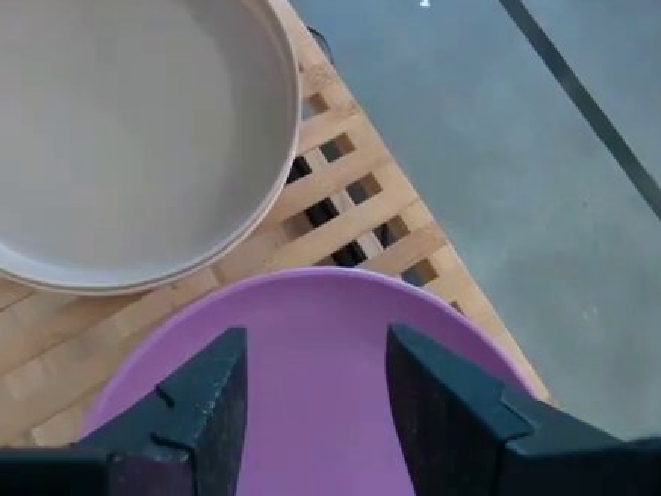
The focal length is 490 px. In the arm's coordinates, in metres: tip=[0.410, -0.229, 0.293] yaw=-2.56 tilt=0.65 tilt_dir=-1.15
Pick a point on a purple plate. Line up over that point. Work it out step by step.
Purple plate: at (325, 483)
Spot straight below the gripper: (268, 372)
Error right in the image ≈ 0.025 m
Error up in the image ≈ -0.043 m
Image right, in the arm's axes = (cos(yaw), sin(yaw)) = (cos(-2.56), sin(-2.56)) = (-0.836, -0.549)
Image up, in the arm's axes = (-sin(yaw), cos(yaw)) = (0.549, -0.836)
Move = error right × image right + error up × image up = 0.025 × (-0.836, -0.549) + (-0.043) × (0.549, -0.836) = (-0.045, 0.022) m
New position = tip + move = (0.410, -0.229) + (-0.045, 0.022) = (0.365, -0.207) m
Length of the move = √((-0.045)² + 0.022²) = 0.050 m
Lined up before moving (within 0.02 m)? 0.050 ≥ 0.02, so no
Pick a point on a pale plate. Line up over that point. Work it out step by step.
Pale plate: at (86, 109)
Spot straight below the gripper: (268, 372)
Error right in the image ≈ -0.089 m
Error up in the image ≈ 0.127 m
Image right, in the arm's axes = (cos(yaw), sin(yaw)) = (cos(-2.56), sin(-2.56)) = (-0.836, -0.549)
Image up, in the arm's axes = (-sin(yaw), cos(yaw)) = (0.549, -0.836)
Move = error right × image right + error up × image up = -0.089 × (-0.836, -0.549) + 0.127 × (0.549, -0.836) = (0.144, -0.057) m
New position = tip + move = (0.410, -0.229) + (0.144, -0.057) = (0.554, -0.286) m
Length of the move = √(0.144² + (-0.057)²) = 0.155 m
Lined up before moving (within 0.02 m)? 0.155 ≥ 0.02, so no
